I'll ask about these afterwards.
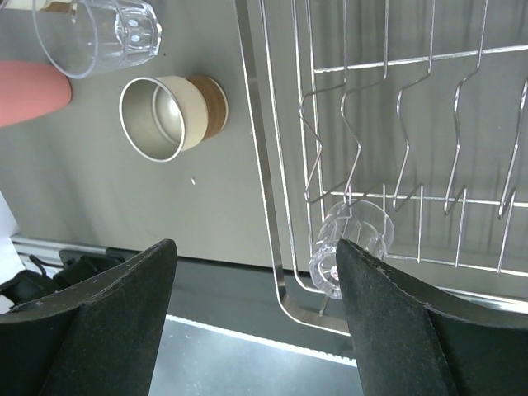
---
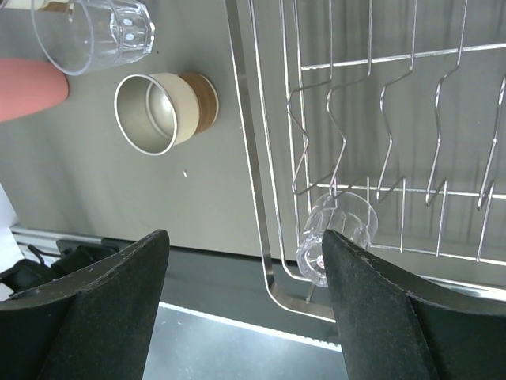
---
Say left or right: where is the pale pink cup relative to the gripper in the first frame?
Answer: Left
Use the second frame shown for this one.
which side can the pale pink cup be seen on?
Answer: Left
